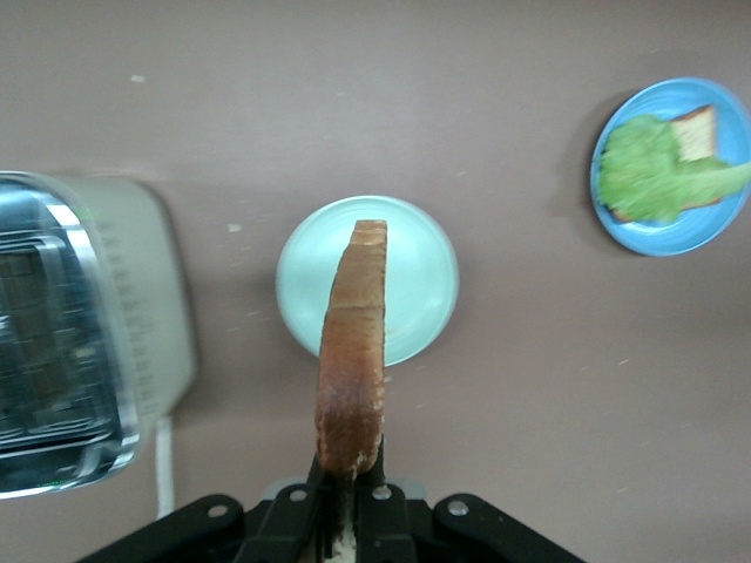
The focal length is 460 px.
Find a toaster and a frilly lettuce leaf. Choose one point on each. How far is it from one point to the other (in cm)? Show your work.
Toaster: at (70, 352), depth ≈ 34.1 cm
Frilly lettuce leaf: at (651, 170), depth ≈ 50.4 cm
Difference across the image ≈ 56.7 cm
Depth difference = 50.4 − 34.1 = 16.3 cm
Distance = √(difference across the image² + depth difference²) = √(56.7² + 16.3²) = 59.0 cm
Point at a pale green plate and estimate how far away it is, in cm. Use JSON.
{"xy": [420, 279], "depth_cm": 53.2}
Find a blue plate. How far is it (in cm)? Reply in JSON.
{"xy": [665, 238], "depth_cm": 55.0}
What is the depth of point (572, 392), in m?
0.594
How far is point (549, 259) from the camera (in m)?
0.554
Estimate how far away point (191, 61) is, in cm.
46.9
